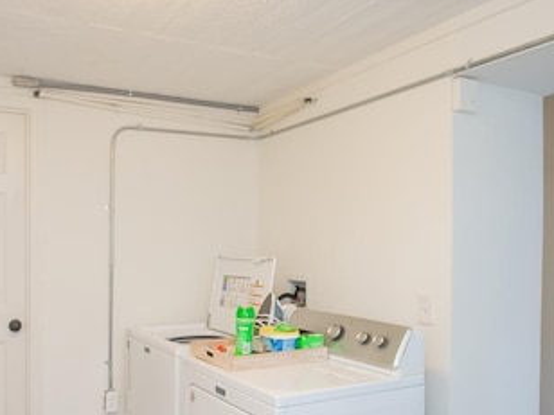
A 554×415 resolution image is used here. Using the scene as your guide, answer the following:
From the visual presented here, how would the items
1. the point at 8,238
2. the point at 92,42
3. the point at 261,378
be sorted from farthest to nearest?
the point at 8,238 > the point at 92,42 > the point at 261,378

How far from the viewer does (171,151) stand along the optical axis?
3.16 meters

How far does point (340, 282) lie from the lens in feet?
8.68

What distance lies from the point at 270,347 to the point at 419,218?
78 centimetres

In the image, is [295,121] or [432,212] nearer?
[432,212]

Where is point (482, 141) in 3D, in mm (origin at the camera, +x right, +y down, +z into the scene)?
(788, -249, 2270)

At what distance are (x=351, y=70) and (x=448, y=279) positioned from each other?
1.08 m

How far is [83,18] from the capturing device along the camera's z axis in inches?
80.7

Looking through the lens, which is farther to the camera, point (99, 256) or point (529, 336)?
point (99, 256)

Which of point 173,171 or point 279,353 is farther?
point 173,171

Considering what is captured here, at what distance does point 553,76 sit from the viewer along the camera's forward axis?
7.36ft

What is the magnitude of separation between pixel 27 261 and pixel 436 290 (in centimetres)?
196

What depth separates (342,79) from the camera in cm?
272

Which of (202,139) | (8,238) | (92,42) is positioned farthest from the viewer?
(202,139)

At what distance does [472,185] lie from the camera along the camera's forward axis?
7.29 feet

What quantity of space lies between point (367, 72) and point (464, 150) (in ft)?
2.00

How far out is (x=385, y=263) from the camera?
241 centimetres

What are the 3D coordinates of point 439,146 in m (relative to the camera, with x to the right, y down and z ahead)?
(0.61, -0.23, 2.22)

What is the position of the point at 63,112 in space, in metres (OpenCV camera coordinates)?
(-1.11, -0.49, 2.83)

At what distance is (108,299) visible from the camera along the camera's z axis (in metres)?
2.88

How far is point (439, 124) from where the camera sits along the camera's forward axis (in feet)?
7.31

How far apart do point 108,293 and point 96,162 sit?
707 mm

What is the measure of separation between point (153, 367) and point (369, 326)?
40.4 inches
